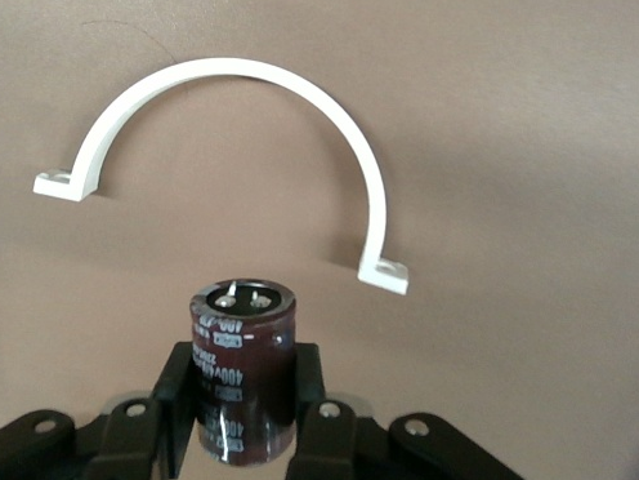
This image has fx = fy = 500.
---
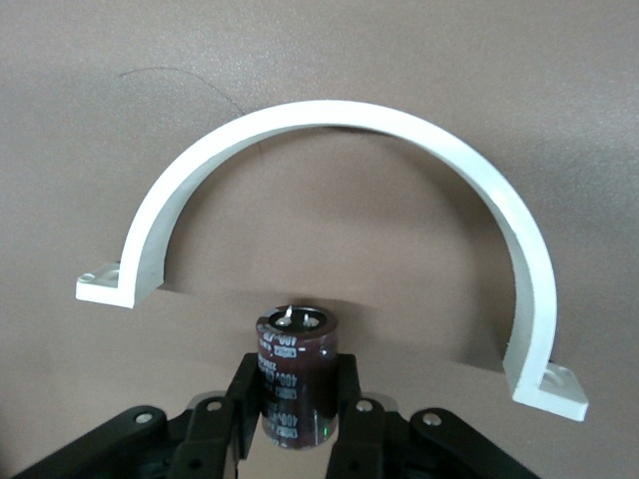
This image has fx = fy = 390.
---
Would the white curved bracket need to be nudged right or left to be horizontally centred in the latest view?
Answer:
left
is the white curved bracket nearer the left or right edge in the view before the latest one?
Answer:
left
